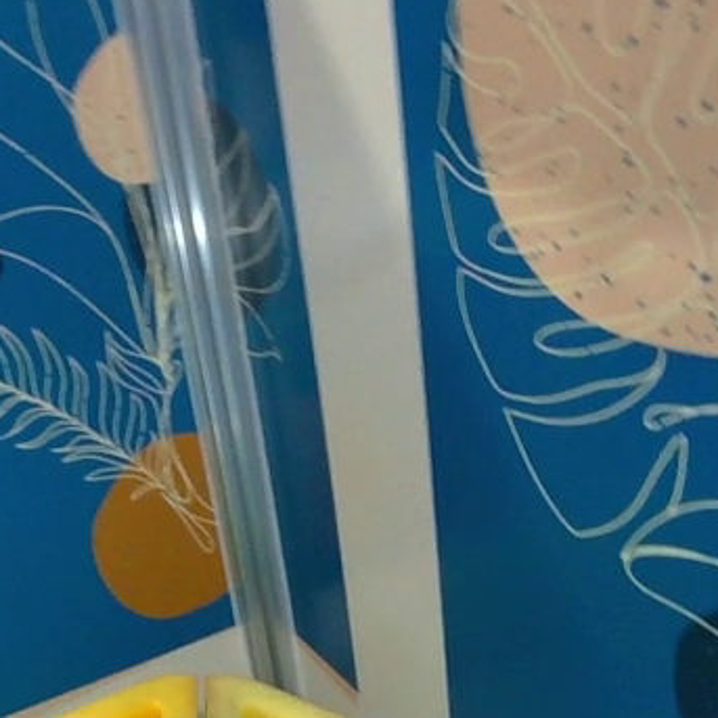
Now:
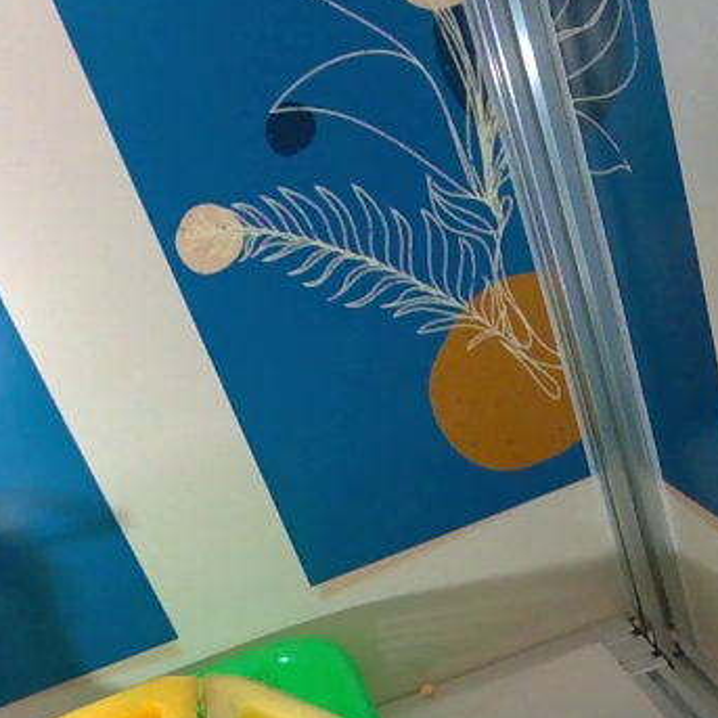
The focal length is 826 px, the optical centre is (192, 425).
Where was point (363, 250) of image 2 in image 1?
[38, 393]
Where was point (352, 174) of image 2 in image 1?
[34, 319]
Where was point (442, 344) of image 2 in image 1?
[108, 492]
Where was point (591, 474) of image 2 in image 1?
[235, 623]
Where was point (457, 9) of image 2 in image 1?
[145, 187]
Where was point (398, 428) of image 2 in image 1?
[59, 572]
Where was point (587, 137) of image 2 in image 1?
[247, 321]
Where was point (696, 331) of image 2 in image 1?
[324, 506]
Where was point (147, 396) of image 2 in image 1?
out of view
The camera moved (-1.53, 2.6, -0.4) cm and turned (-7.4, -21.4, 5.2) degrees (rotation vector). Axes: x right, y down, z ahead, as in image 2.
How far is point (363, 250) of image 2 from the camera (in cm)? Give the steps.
In image 1: (38, 393)
Lens distortion: small
With the camera's turn undone = (38, 393) rotated by (7.4, 21.4, -5.2) degrees = (343, 284)
Disparity in y = 284 − 250 = 34 px
Pixels from centre = 284 − 425 = -141 px
Depth = (focal length × move down − pixels from centre × move ahead) / disparity = (826 × 2.6 − (-141) × (-0.4)) / 34 = (2147.6 − 56.4) / 34 = 2091.2 / 34 = 61.5 cm
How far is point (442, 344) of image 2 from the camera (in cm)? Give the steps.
In image 1: (108, 492)
Lens distortion: small
With the camera's turn undone = (108, 492) rotated by (7.4, 21.4, -5.2) degrees = (424, 378)
Disparity in y = 378 − 344 = 34 px
Pixels from centre = 378 − 425 = -47 px
Depth = (focal length × move down − pixels from centre × move ahead) / disparity = (826 × 2.6 − (-47) × (-0.4)) / 34 = (2147.6 − 18.8) / 34 = 2128.8 / 34 = 62.6 cm
